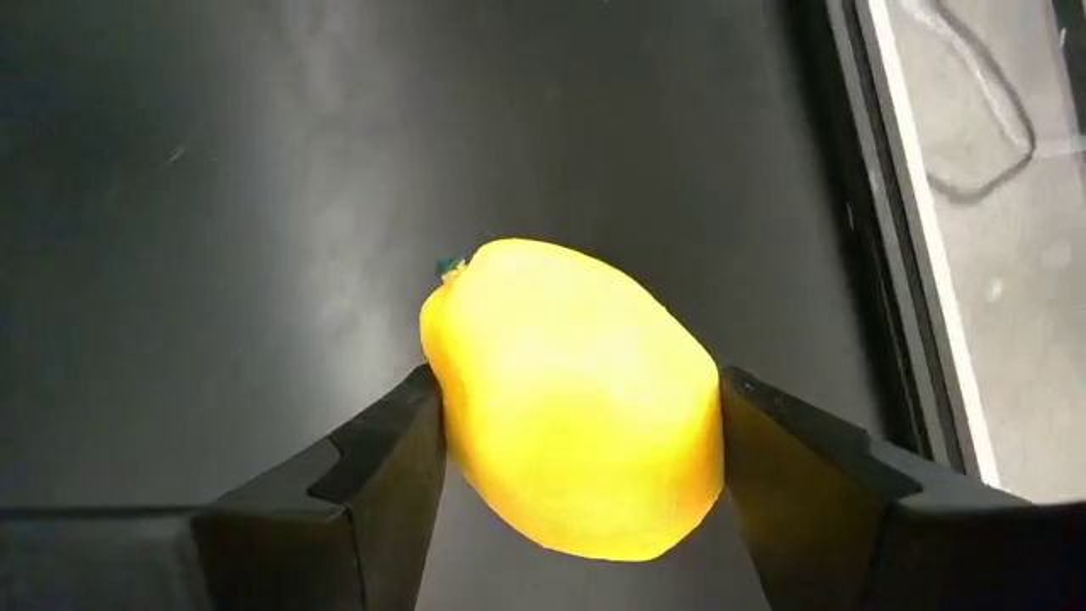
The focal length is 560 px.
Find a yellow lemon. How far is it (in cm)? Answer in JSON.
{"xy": [574, 372], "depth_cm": 8.9}
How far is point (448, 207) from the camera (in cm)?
24.6
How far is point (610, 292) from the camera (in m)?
0.099
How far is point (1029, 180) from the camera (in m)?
1.145
